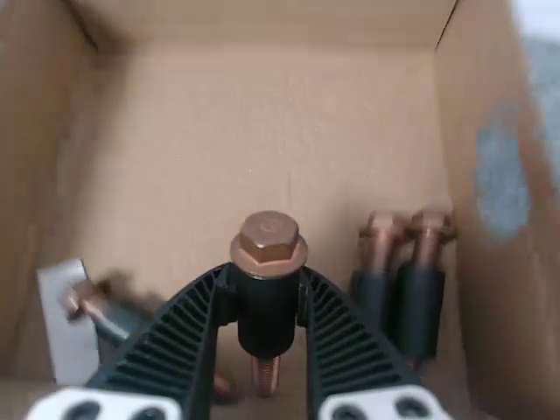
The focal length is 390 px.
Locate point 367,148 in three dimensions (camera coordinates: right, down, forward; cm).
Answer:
(4.0, -3.1, 20.0)

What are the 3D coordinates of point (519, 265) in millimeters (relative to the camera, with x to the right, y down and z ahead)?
(79, 19, 136)

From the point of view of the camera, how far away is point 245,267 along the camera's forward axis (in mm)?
108

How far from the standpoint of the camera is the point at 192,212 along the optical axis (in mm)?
187

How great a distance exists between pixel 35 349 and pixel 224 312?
0.102m

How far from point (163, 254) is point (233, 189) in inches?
1.74

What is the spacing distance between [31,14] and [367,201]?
0.168 metres

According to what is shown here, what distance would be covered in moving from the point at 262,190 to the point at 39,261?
103mm

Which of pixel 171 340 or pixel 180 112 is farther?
pixel 180 112

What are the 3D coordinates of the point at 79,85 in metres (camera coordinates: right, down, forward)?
(-0.104, -0.062, 0.198)

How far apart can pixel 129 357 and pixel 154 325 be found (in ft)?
0.034

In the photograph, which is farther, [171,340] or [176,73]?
[176,73]

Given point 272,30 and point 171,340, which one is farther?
point 272,30

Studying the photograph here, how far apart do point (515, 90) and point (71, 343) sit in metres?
0.202

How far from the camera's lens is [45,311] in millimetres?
168

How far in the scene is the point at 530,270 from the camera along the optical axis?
0.130 m

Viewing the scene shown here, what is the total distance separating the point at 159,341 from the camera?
0.091 meters

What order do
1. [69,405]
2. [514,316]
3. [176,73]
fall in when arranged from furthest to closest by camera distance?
[176,73] > [514,316] > [69,405]

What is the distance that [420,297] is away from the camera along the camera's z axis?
6.16 inches

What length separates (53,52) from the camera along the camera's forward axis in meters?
0.180

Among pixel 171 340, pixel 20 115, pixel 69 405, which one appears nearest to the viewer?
pixel 69 405

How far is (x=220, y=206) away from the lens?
0.188 metres

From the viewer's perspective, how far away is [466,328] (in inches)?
6.51
